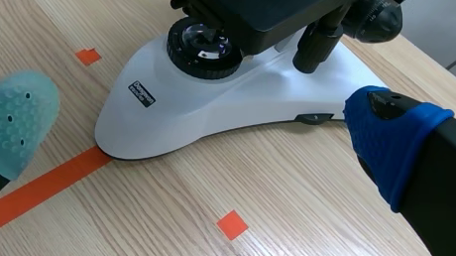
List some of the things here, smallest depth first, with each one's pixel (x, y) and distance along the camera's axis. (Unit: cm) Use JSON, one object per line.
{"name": "orange tape square", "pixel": [232, 225], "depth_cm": 32.0}
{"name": "orange tape strip", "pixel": [88, 57], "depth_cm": 38.8}

